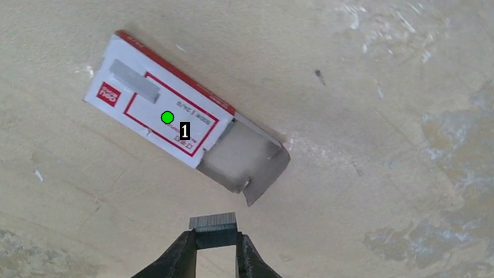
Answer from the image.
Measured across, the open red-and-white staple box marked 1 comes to 4.0cm.
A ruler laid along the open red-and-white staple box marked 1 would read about 10.6cm.
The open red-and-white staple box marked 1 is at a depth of 16.8cm.
